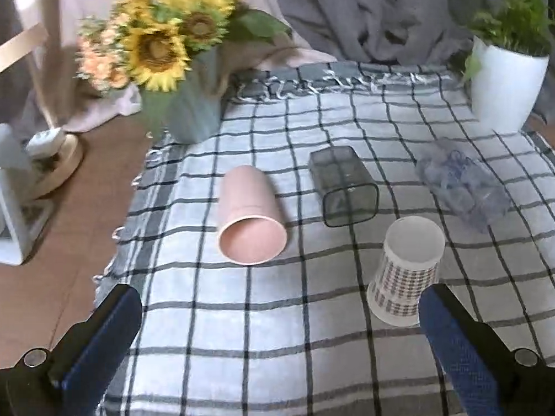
Question: Which side of the checked paper cup near 414,248 would I tap, left or right as seen in the image, to move it farther from the pink cup near 251,233?
Answer: left

Question: If the picture stays fixed, which way must the frame move to put the white plant pot near 505,88 in the centre, left or right?
Answer: right

Question: In a horizontally flipped copy of this photo, which side would the checked paper cup near 414,248 be on compared with the pink cup near 251,233, right or left?
Answer: left

